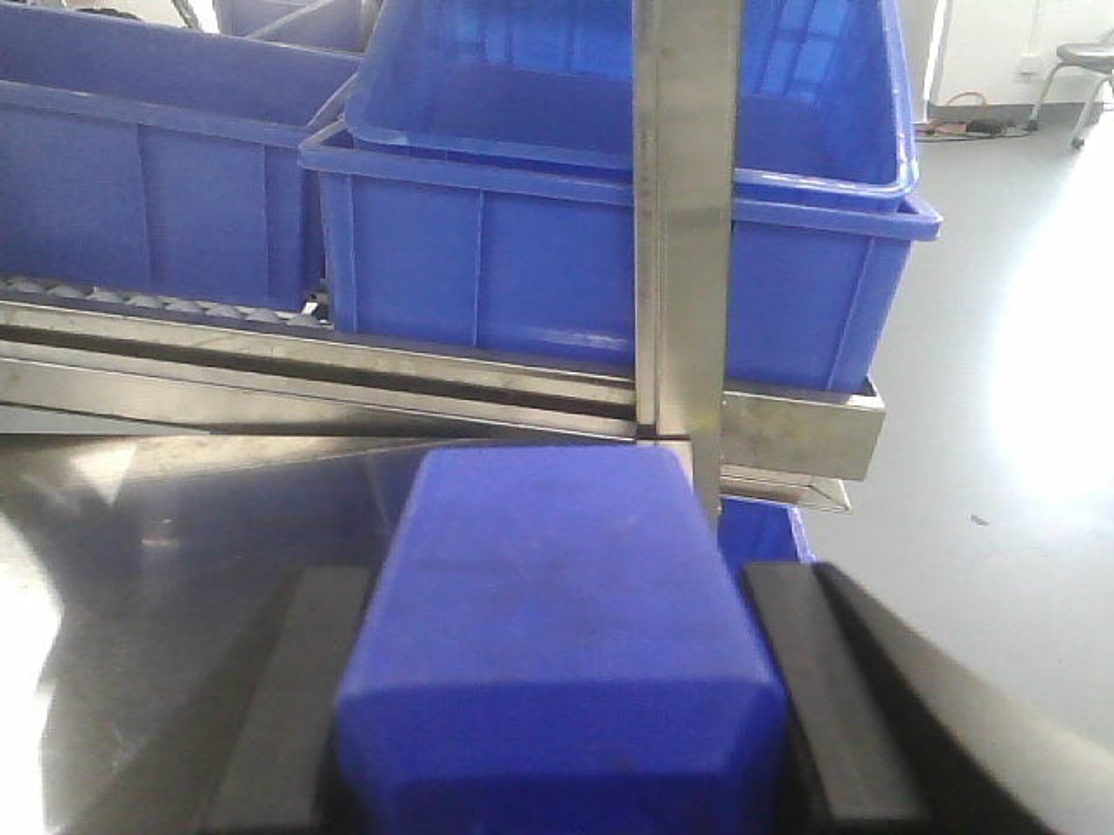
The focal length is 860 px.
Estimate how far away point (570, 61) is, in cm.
90.1
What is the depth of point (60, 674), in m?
0.454
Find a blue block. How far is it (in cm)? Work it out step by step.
Location: (563, 670)
Endpoints: (359, 641), (763, 641)
Span in the image = 763 - 359 = 404 px
Actual span: about 3.9 cm
Distance from the camera = focal length * actual span / span in the image = 860 * 3.9 / 404 = 8.3 cm
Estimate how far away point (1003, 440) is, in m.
1.960
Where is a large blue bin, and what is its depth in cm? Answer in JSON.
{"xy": [152, 178], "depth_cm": 70.8}
